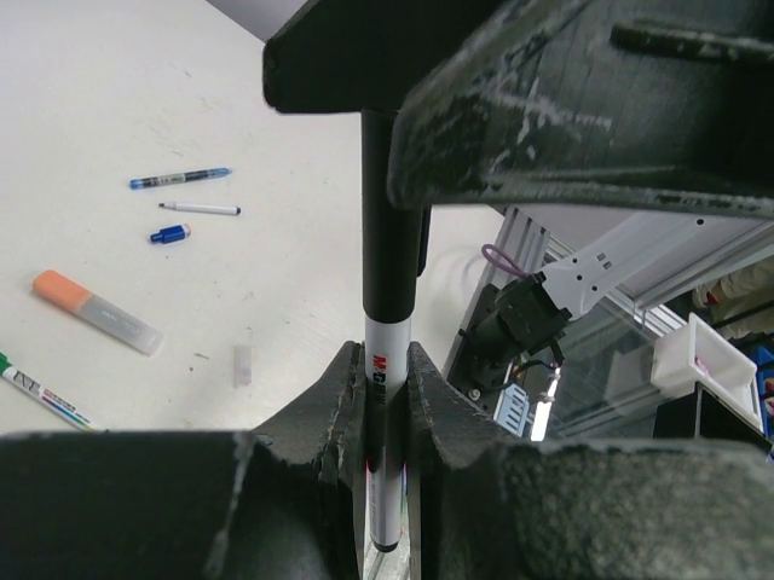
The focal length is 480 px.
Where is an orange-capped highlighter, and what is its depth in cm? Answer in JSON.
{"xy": [57, 289], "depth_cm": 42.2}
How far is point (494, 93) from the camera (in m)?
0.060
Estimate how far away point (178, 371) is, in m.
0.446
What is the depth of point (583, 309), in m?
0.491
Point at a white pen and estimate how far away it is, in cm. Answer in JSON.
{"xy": [206, 208], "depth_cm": 54.5}
